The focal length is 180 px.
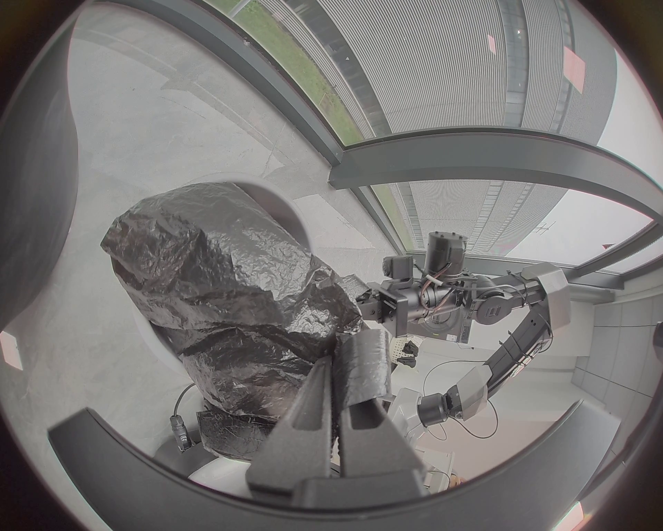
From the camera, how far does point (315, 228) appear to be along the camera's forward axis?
2.109 feet

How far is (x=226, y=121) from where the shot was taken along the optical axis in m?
0.312

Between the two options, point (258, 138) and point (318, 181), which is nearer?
point (258, 138)

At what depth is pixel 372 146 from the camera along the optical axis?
23.24 inches

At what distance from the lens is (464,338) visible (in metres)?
1.529

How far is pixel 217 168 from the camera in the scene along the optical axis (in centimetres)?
32.8

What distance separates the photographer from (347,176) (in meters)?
0.627

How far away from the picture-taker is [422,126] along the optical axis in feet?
1.552

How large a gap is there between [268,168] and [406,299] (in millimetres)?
471

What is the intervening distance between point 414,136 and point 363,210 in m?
0.485

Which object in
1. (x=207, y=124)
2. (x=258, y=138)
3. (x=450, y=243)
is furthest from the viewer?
(x=258, y=138)

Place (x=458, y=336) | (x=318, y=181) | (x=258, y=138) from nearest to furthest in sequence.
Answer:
(x=258, y=138), (x=318, y=181), (x=458, y=336)

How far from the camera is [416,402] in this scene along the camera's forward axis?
0.374 m

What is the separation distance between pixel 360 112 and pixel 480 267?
169.5cm

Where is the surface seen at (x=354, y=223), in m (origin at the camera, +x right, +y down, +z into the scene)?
(0.119, -0.219, 0.895)

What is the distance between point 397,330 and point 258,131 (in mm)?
552

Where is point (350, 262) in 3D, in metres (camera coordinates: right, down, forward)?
(0.094, -0.020, 0.889)

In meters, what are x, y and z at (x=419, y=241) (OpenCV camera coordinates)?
(0.819, -0.230, 1.555)

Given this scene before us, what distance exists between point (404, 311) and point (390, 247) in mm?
1375

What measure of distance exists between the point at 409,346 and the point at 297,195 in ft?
6.116

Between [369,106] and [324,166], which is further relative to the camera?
[324,166]

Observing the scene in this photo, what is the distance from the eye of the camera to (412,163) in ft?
1.633

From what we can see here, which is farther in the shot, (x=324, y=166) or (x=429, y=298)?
(x=324, y=166)
